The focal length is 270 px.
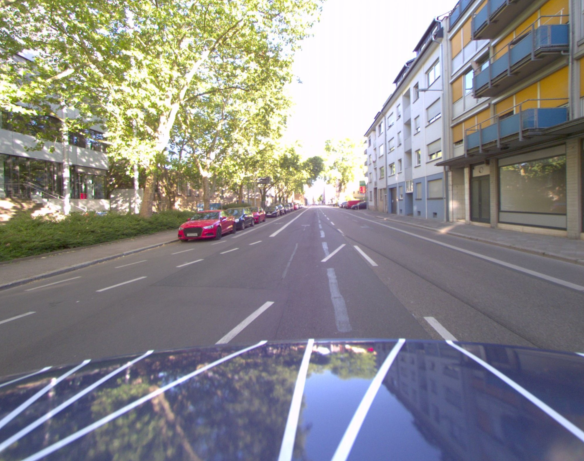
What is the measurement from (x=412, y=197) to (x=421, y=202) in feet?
13.7

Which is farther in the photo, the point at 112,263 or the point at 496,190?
the point at 496,190

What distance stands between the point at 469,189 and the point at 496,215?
2.61 metres

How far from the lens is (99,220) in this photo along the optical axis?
13.0 m

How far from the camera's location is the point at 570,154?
26.8 ft

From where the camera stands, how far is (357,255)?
27.2 ft

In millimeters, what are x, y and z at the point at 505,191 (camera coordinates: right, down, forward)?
(10223, -1876, 11885)

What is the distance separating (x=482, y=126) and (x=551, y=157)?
2.74m

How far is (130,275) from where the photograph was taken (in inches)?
296

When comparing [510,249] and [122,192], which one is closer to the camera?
[510,249]

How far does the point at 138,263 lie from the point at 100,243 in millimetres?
3695

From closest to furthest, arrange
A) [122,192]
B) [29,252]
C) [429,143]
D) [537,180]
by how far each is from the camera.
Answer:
1. [29,252]
2. [537,180]
3. [429,143]
4. [122,192]

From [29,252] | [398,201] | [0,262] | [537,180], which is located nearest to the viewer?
[0,262]

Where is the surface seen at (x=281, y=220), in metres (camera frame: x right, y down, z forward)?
(-0.83, -1.06, 26.53)

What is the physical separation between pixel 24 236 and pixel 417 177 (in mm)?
23422

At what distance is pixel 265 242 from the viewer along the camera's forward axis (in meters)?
11.9

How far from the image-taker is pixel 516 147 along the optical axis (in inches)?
379

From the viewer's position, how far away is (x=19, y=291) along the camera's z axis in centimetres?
665

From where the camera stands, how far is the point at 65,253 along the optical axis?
33.6 feet

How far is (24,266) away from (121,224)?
5.14m

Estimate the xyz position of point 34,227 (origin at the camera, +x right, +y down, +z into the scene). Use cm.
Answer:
(-914, -18, 1039)

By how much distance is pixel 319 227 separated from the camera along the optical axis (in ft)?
58.9

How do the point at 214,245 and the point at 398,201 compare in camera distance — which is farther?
the point at 398,201
